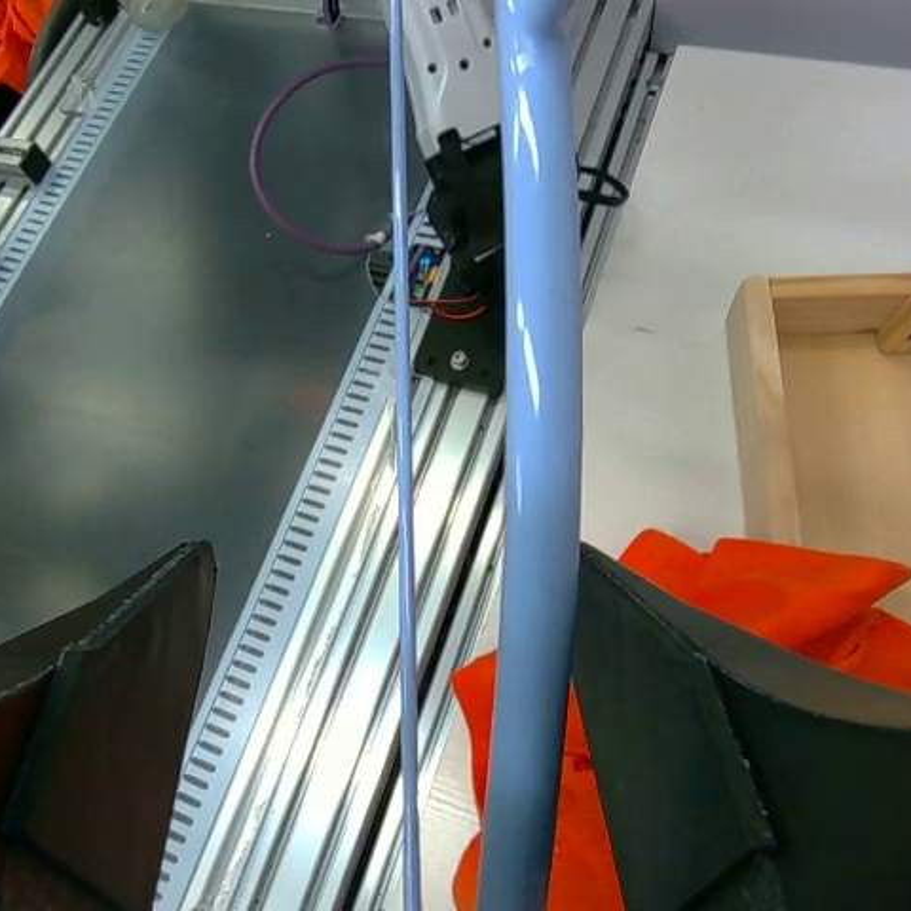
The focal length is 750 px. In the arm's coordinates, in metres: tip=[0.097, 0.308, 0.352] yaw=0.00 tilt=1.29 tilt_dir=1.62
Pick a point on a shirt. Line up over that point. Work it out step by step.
Shirt: at (803, 608)
Spot straight below the gripper: (474, 706)
Offset right in the picture ~ 0.162 m
Offset up in the picture ~ 0.035 m
Picture right, in the arm's axes = (cos(yaw), sin(yaw)) = (cos(0.00), sin(0.00)) = (1.000, 0.000)
Picture up, in the arm's axes = (-sin(yaw), cos(yaw)) = (0.000, 1.000)
Move = offset right * picture right + offset up * picture up = 0.162 * (1.000, 0.000) + 0.035 * (0.000, 1.000) = (0.162, 0.035) m
New position = tip + move = (0.097, 0.308) + (0.162, 0.035) = (0.259, 0.343) m
Length of the move = sqrt(0.162**2 + 0.035**2) = 0.166 m
Lined up already (within 0.02 m)? 0.166 >= 0.02, so no
